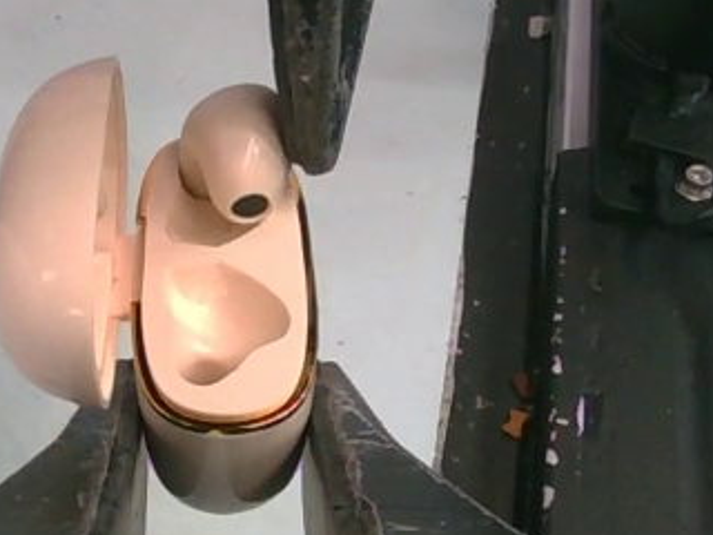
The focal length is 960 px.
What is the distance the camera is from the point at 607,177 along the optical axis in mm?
364

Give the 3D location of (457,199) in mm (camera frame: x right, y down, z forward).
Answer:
(37, -26, 369)

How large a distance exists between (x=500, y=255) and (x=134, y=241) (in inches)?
10.25

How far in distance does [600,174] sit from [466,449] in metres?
0.117

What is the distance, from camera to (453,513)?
0.296 ft

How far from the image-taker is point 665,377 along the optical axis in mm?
324

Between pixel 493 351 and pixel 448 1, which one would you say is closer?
pixel 493 351

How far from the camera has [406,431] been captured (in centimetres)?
30.9

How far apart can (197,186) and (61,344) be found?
0.113 feet

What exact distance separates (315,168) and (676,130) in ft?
0.913

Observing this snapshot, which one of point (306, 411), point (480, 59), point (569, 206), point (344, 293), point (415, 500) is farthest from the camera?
point (480, 59)

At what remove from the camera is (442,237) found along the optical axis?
357 mm

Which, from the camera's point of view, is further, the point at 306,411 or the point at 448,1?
the point at 448,1

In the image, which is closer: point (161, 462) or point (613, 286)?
point (161, 462)

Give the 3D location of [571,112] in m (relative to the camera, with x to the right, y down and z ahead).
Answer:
(0.085, -0.062, 0.397)

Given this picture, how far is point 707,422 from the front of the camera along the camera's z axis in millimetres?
315

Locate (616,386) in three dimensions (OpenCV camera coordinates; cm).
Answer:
(8.3, 3.9, 32.1)

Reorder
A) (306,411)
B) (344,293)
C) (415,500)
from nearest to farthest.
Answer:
(415,500), (306,411), (344,293)

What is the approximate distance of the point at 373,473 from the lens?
0.100 metres

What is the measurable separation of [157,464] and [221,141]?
0.139ft

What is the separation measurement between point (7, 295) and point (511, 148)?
0.325 meters

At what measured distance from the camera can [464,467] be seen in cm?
31.5

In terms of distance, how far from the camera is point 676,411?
1.039 ft
